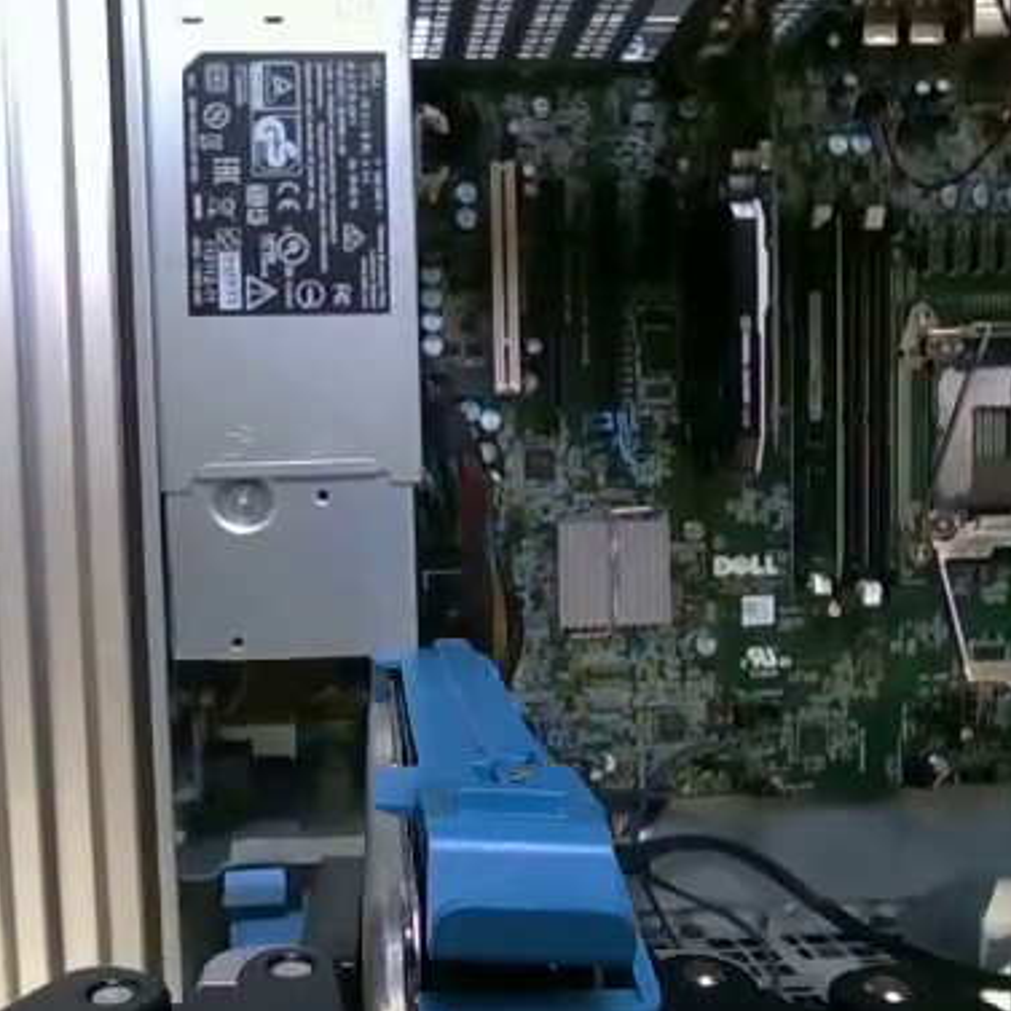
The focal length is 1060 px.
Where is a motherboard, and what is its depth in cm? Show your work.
Pixel: (813, 347)
Edge pixels: (821, 38), (821, 789)
Apparent span = 789 - 38 = 751 px
Real span: about 29.2 cm
Distance = focal length * real span / apparent span = 1060 * 29.2 / 751 = 41.2 cm
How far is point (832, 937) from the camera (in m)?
0.425
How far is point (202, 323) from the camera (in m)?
0.262
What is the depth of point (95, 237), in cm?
42.1
